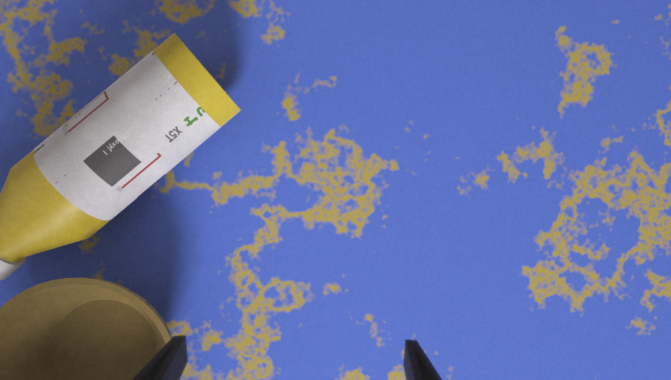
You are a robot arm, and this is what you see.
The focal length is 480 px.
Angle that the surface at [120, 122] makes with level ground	4 degrees
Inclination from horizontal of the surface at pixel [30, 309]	65 degrees
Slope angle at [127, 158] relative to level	30 degrees
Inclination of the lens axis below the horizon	85 degrees
